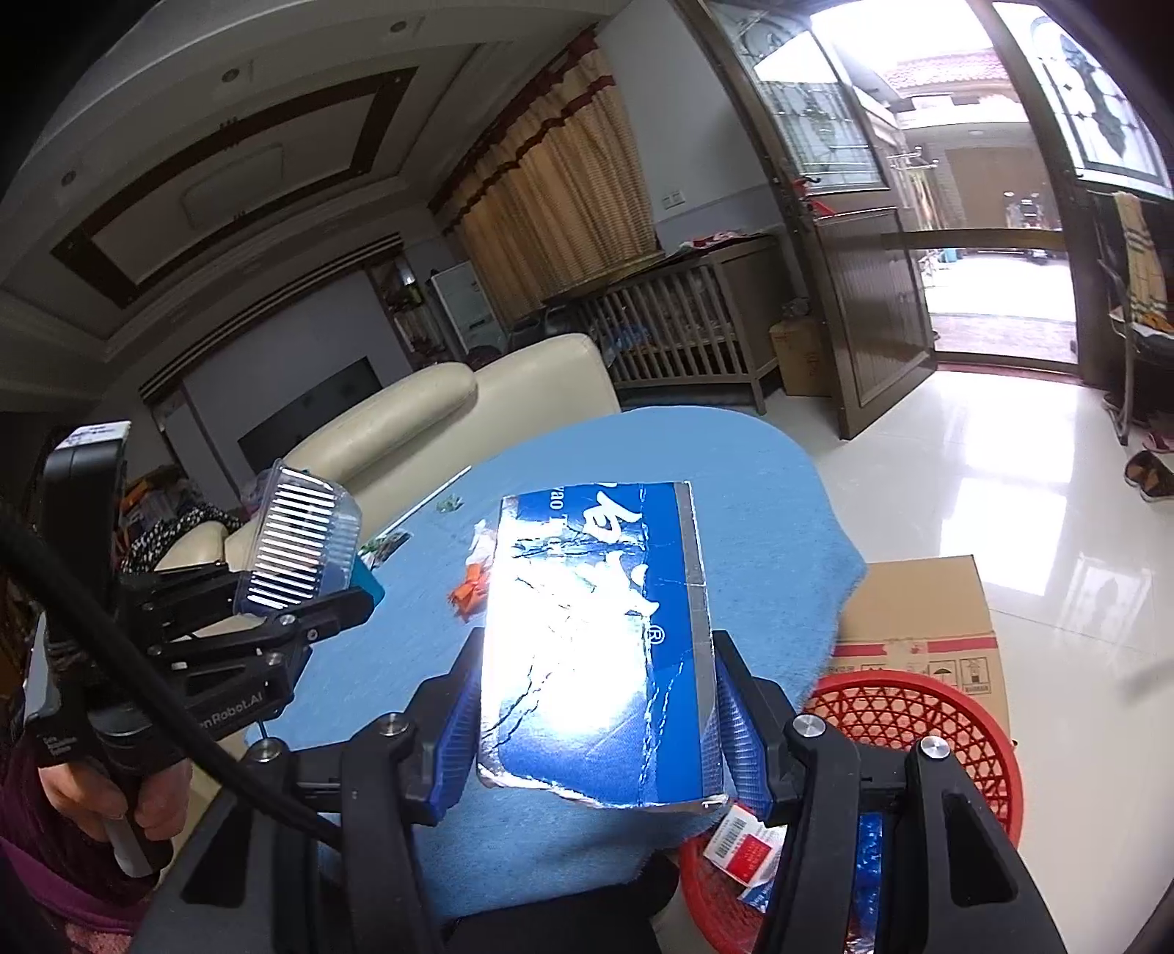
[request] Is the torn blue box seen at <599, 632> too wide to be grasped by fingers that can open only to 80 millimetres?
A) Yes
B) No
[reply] B) No
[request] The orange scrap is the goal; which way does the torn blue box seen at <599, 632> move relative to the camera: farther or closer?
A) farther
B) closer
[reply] A) farther
